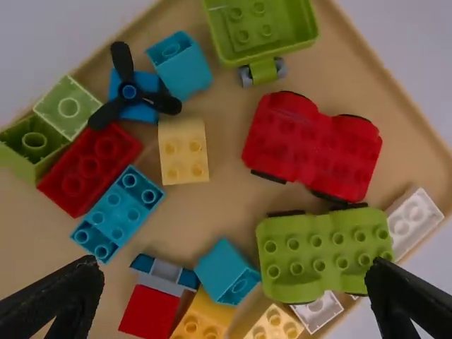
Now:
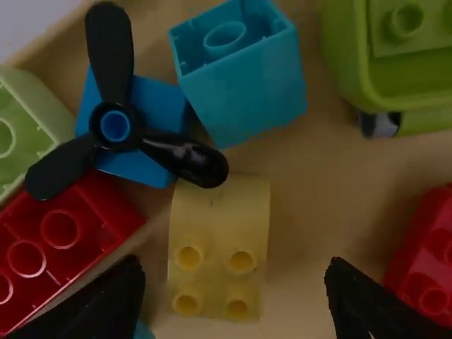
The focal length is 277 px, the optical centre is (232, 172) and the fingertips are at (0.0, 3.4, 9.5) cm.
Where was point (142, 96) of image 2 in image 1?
[139, 79]
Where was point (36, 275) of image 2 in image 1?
[94, 176]
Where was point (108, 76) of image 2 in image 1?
[123, 71]
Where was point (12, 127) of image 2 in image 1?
[77, 101]
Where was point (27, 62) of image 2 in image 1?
[77, 73]
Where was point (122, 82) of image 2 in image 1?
[130, 73]
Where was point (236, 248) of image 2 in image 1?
[191, 141]
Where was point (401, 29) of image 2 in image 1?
[242, 39]
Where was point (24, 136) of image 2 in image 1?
[83, 105]
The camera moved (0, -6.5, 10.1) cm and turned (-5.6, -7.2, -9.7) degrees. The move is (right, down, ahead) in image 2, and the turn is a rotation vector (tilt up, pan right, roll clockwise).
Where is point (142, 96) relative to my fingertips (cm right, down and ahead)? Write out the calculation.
Same point in image 1: (139, 79)
Lens distortion: small
Without the rotation = (139, 79) rotated by (5.6, 7.2, 9.7) degrees = (192, 39)
Parallax in y = 39 - 96 = -57 px
Pixels from centre = 39 - 172 = -133 px
Depth = (focal length * move down - pixels from centre * move ahead) / parallax = (277 * (-6.5) - (-133) * 10.1) / (-57) = (-1800.5 - (-1343.3)) / (-57) = -457.2 / (-57) = 8.0 cm
Right of the camera = (x - centre x) * depth / focal length = (142 - 232) * 8.0 / 277 = -2.6 cm
Down from the camera = (y - centre y) * depth / focal length = (96 - 172) * 8.0 / 277 = -2.2 cm
Offset = (right, down, depth) - fingertips = (-2.6, -2.2, 8.0) - (0.0, 3.4, 9.5) = (-2.6, -5.6, -1.5) cm
Between the fingers? no
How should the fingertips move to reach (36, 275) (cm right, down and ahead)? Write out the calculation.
Same point in image 1: (94, 176)
Lens distortion: small
Without the rotation = (94, 176) rotated by (5.6, 7.2, 9.7) degrees = (138, 130)
Parallax in y = 130 - 275 = -145 px
Pixels from centre = 130 - 172 = -42 px
Depth = (focal length * move down - pixels from centre * move ahead) / parallax = (277 * (-6.5) - (-42) * 10.1) / (-145) = (-1800.5 - (-424.2)) / (-145) = -1376.3 / (-145) = 9.5 cm
Right of the camera = (x - centre x) * depth / focal length = (36 - 232) * 9.5 / 277 = -6.7 cm
Down from the camera = (y - centre y) * depth / focal length = (275 - 172) * 9.5 / 277 = 3.5 cm
Offset = (right, down, depth) - fingertips = (-6.7, 3.5, 9.5) - (0.0, 3.4, 9.5) = (-6.7, 0.1, 0.0) cm
Between the fingers? no
